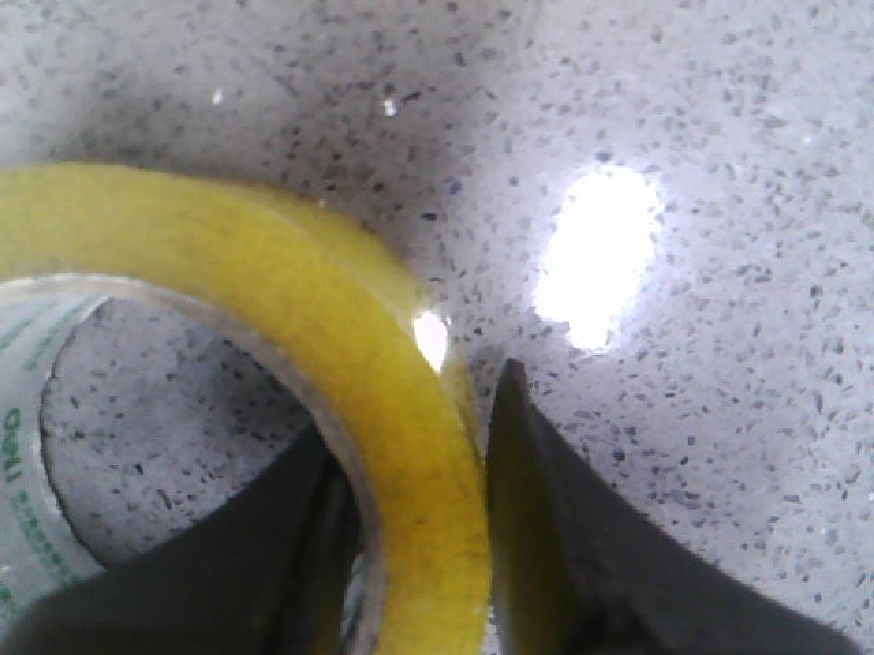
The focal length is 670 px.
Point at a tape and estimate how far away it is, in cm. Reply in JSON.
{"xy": [262, 265], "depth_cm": 8.7}
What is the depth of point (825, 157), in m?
0.130
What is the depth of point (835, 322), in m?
0.134
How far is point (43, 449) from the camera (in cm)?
14.5
